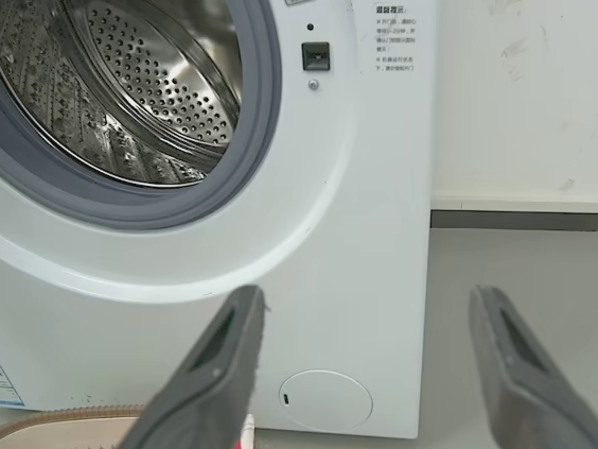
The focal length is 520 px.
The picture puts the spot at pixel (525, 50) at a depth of 93.5 centimetres.
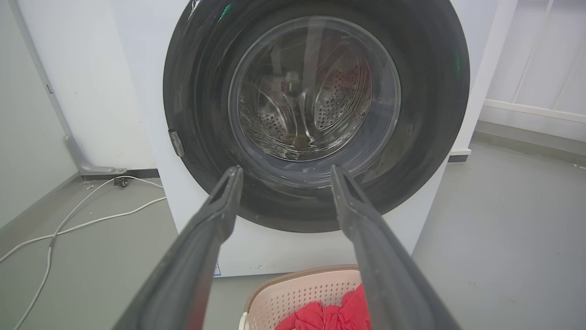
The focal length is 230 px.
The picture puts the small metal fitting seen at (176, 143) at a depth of 37.8 centimetres.
